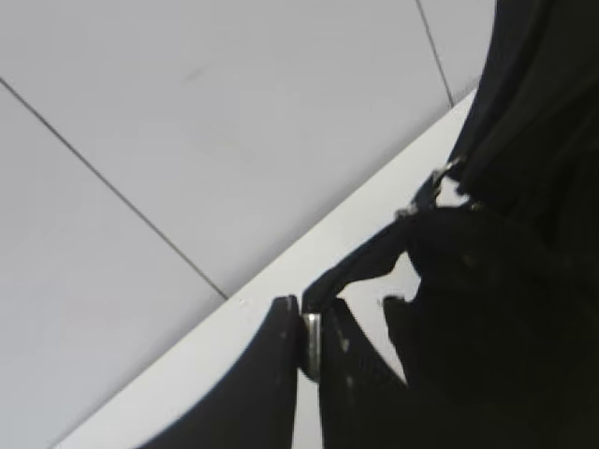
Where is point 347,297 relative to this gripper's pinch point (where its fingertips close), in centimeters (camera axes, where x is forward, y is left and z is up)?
(31.7, -4.3, -4.9)

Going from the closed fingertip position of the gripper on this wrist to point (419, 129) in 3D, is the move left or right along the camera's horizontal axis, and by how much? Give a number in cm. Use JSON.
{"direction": "right", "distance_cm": 15.0}

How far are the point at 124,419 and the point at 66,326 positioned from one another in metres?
0.111

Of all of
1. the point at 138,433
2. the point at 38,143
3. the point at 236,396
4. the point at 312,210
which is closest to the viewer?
the point at 236,396

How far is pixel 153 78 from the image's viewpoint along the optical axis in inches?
15.40

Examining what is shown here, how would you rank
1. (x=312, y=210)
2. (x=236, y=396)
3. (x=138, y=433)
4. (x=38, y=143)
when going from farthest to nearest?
(x=312, y=210) > (x=138, y=433) > (x=38, y=143) > (x=236, y=396)

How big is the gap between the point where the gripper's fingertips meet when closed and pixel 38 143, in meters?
0.330

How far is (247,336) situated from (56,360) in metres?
0.179

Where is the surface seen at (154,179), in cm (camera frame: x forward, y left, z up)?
(42.5, 13.3, 2.8)

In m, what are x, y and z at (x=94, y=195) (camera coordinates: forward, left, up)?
(0.400, 0.177, 0.011)

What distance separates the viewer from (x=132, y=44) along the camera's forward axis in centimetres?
37.3

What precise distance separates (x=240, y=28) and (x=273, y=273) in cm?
24.9

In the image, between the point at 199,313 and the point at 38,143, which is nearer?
the point at 38,143

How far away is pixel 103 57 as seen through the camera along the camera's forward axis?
0.366 metres

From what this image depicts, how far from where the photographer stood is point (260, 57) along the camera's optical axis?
436mm

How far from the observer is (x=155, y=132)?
0.409 m

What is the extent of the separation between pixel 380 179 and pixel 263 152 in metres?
0.144

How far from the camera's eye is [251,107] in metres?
0.450

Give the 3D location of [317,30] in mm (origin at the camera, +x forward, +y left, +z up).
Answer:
(458, -18, 177)

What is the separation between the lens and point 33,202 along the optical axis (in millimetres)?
376

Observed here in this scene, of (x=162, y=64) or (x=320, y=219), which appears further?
(x=320, y=219)

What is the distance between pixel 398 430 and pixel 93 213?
1.287 feet

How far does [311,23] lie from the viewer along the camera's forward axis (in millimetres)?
451

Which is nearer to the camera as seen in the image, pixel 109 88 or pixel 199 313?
pixel 109 88

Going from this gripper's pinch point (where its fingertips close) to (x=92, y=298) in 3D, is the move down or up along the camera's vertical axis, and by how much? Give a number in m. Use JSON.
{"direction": "down", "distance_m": 0.049}

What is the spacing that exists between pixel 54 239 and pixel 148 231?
0.257 ft

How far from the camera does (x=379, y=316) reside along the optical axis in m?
0.408
